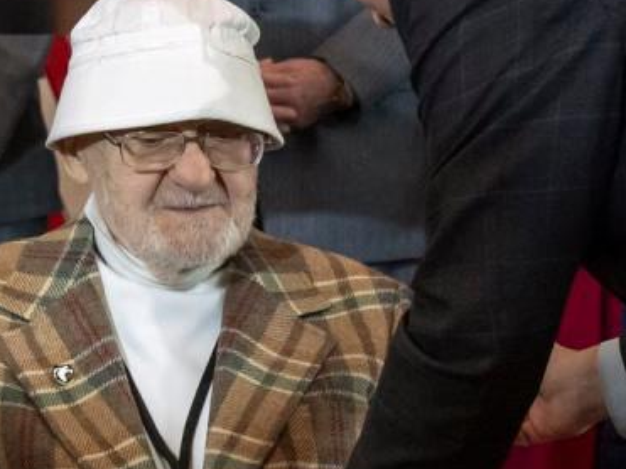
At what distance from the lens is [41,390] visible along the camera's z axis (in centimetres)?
264

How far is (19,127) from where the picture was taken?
371 cm

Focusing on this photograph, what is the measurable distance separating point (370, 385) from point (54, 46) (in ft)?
5.30

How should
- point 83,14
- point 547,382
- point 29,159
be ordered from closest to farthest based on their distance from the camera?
point 547,382
point 83,14
point 29,159

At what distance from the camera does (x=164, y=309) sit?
2799 millimetres

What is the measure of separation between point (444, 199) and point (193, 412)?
3.32 feet

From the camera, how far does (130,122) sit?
2717mm

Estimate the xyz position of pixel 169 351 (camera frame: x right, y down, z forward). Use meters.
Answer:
(-0.18, 0.15, 2.77)

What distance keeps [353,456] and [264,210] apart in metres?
1.40

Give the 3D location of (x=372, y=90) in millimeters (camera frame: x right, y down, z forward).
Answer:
(88, -214, 3203)

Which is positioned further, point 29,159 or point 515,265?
point 29,159

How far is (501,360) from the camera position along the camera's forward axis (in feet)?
5.83

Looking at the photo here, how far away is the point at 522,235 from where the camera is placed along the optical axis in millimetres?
1727

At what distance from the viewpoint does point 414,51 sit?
1.79 m

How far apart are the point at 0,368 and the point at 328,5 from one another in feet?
3.00

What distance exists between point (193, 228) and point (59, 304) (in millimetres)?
194

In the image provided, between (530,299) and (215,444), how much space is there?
3.17 feet

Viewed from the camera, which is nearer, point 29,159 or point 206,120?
point 206,120

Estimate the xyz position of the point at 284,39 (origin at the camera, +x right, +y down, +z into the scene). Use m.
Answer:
(-0.04, -0.30, 3.30)

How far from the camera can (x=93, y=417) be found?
2.64m

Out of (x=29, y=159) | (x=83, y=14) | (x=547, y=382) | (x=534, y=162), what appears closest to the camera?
(x=534, y=162)

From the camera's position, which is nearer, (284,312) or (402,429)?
(402,429)

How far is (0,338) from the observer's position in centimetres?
268
